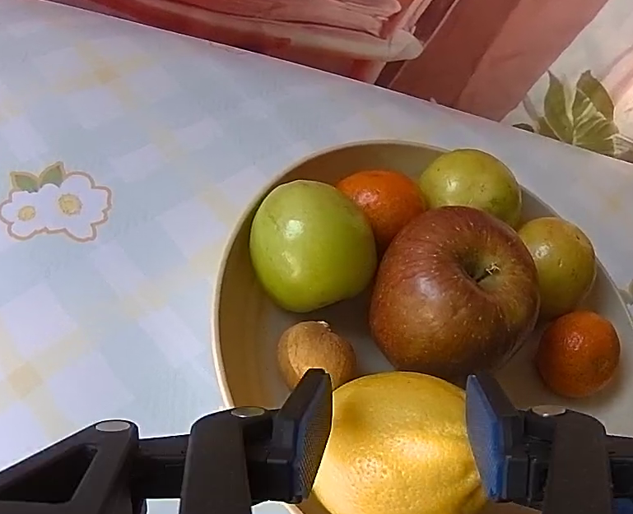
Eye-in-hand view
Q1. I'd like the distance from the camera to the spot at pixel (49,119). Give it in inches.
A1. In camera coordinates, the spot at pixel (49,119) has a depth of 9.8 inches.

Q2. I want to know how far the spot at pixel (75,268) is from the camera. Give it in inches.
A2. The spot at pixel (75,268) sits 8.6 inches from the camera.

Q3. Please verify whether the lens is less than 20 inches from the spot at pixel (31,294). Write 1 for yes and 0 for no.
A3. 1

Q4. Of the spot at pixel (147,207) and the spot at pixel (515,171), is the latter farther from the camera? Write 1 for yes and 0 for no.
A4. 1

Q5. What distance separates the spot at pixel (323,377) from the camera in inches?
A5. The spot at pixel (323,377) sits 5.4 inches from the camera.

Q6. From where this photo was taken, how far away is the spot at pixel (435,58) in inches?
A6. From the viewpoint of this photo, the spot at pixel (435,58) is 17.8 inches away.

